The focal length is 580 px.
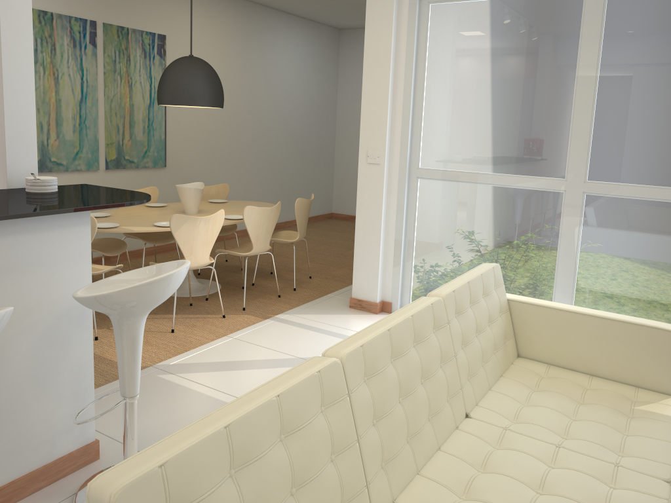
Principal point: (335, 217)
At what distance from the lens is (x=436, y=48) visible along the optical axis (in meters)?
4.64

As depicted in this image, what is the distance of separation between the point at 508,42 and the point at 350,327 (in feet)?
8.21

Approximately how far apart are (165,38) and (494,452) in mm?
5913

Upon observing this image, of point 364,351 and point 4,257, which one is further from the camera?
point 4,257

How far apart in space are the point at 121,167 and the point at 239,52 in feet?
7.85

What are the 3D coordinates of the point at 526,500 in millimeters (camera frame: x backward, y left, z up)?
(-1831, -603, -895)

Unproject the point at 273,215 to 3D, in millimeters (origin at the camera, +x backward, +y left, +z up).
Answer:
(-5135, 548, 13)

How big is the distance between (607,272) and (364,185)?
199cm

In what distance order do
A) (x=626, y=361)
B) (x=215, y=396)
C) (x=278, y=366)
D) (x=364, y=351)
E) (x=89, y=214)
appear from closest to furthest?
(x=364, y=351) < (x=89, y=214) < (x=626, y=361) < (x=215, y=396) < (x=278, y=366)

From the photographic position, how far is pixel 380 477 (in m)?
1.75

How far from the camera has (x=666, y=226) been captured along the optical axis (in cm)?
391

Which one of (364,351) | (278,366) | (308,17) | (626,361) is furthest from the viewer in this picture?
(308,17)

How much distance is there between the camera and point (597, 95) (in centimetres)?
405

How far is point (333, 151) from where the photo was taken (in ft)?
32.7

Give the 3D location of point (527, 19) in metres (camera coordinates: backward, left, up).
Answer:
(-4.25, -1.40, 1.44)

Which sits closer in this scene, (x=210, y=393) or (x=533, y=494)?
(x=533, y=494)

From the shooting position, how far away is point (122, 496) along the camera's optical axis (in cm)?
104

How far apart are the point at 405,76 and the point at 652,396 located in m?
3.00

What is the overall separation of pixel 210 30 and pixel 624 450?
6518mm

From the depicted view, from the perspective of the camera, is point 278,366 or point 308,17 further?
point 308,17

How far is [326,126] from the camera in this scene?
968 centimetres

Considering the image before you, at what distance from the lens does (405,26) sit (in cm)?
468

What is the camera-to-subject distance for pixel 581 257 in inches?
166
